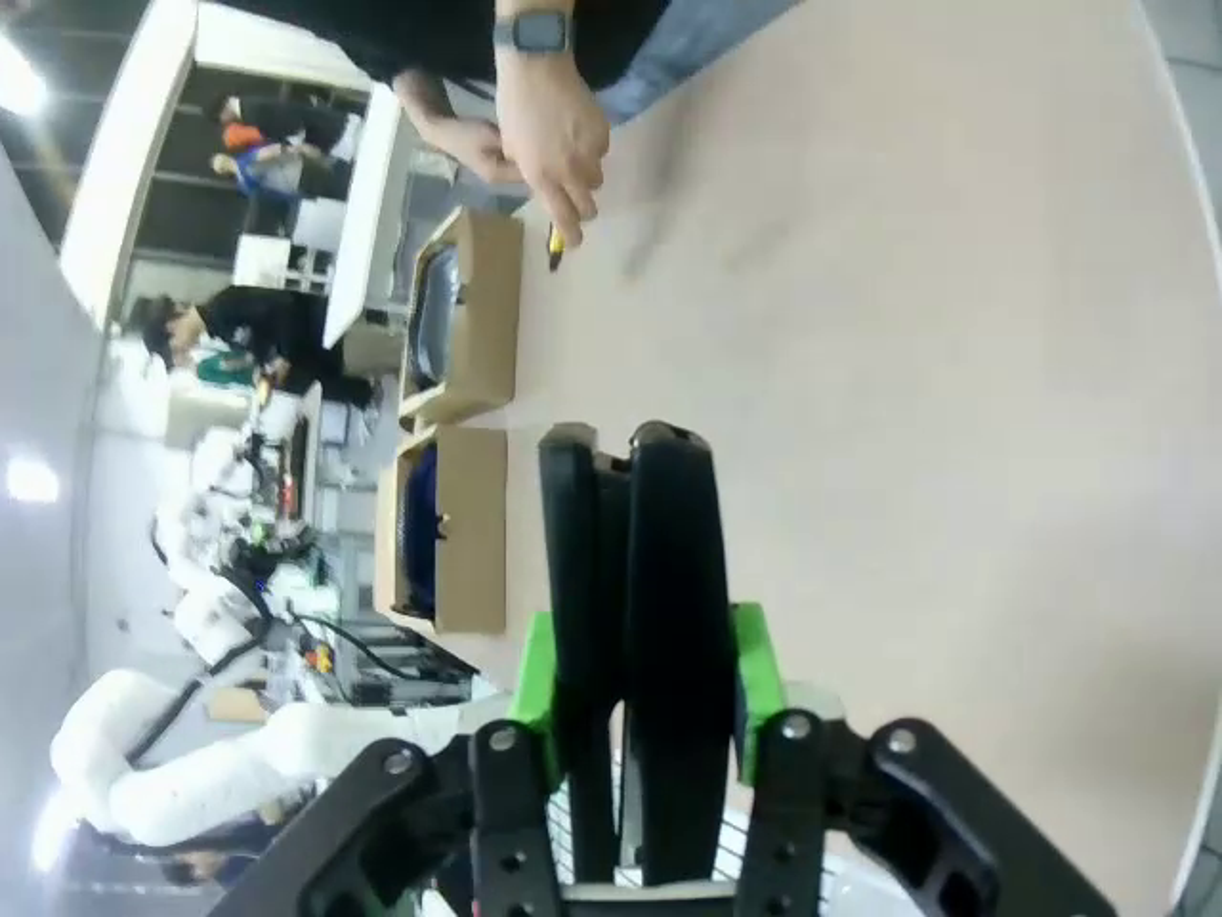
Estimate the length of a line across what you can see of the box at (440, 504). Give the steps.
Real span: about 23.0 cm
Endpoints: (439, 633), (441, 429)
Span in the image = sqrt((441 - 439)^2 + (633 - 429)^2) = 204 px
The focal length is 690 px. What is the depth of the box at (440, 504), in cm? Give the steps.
Depth = focal length * real span / span in the image = 690 * 23.0 / 204 = 77.8 cm
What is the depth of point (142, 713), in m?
0.85
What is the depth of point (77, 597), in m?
4.61
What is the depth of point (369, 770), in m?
0.10
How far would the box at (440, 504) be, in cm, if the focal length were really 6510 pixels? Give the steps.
Depth = focal length * real span / span in the image = 6510 * 23.0 / 204 = 734.0 cm
